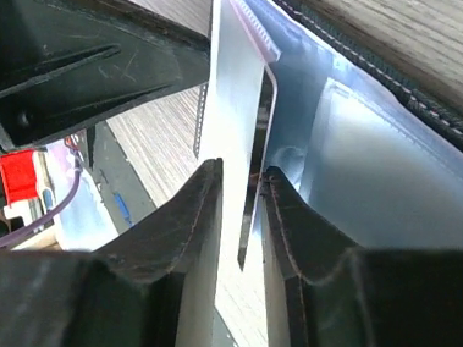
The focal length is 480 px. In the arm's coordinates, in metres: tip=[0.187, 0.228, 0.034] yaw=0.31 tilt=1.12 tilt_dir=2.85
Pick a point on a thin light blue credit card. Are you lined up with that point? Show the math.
Thin light blue credit card: at (244, 102)
Going straight down, the gripper lands at: (247, 169)
Gap right in the picture ≈ -0.007 m
Gap up in the picture ≈ 0.020 m
Picture right, in the arm's axes = (cos(yaw), sin(yaw)) = (cos(0.31), sin(0.31)) = (0.952, 0.305)
Picture up, in the arm's axes = (-sin(yaw), cos(yaw)) = (-0.305, 0.952)
Move = gap right · picture right + gap up · picture up = -0.007 · (0.952, 0.305) + 0.020 · (-0.305, 0.952) = (-0.013, 0.017) m
Goal = tip + move = (0.187, 0.228) + (-0.013, 0.017) = (0.174, 0.245) m
Length of the move = √((-0.013)² + 0.017²) = 0.021 m
Lined up (within 0.02 m)? 0.021 ≥ 0.02, so no
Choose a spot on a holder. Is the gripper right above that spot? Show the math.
Holder: at (444, 187)
Going straight down, the gripper lands at: (247, 169)
Gap right in the picture ≈ 0.059 m
Gap up in the picture ≈ 0.017 m (as if seen from straight overhead; perspective puts the point's pixel below the landing spot)
Picture right, in the arm's axes = (cos(yaw), sin(yaw)) = (cos(0.31), sin(0.31)) = (0.952, 0.305)
Picture up, in the arm's axes = (-sin(yaw), cos(yaw)) = (-0.305, 0.952)
Move = gap right · picture right + gap up · picture up = 0.059 · (0.952, 0.305) + 0.017 · (-0.305, 0.952) = (0.051, 0.034) m
Goal = tip + move = (0.187, 0.228) + (0.051, 0.034) = (0.238, 0.262) m
Length of the move = √(0.051² + 0.034²) = 0.061 m
Lined up (within 0.02 m)? 0.061 ≥ 0.02, so no
